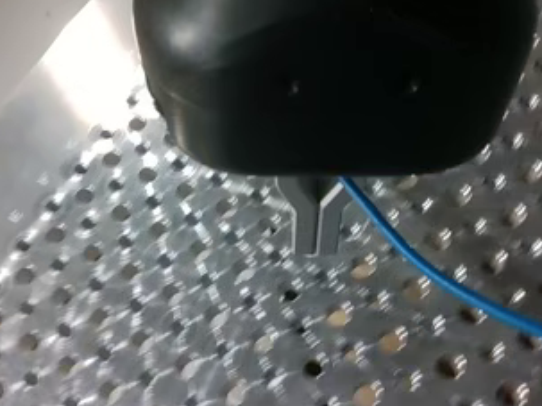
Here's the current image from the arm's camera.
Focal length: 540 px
[request] Point (231, 274) — depth in mm? Just the number.
[reply] 207
[request] Point (186, 326) — depth in mm? Just the number.
[reply] 200
[request] Point (224, 269) — depth in mm? Just the number.
[reply] 209
[request] Point (374, 185) — depth in mm? Just the number.
[reply] 215
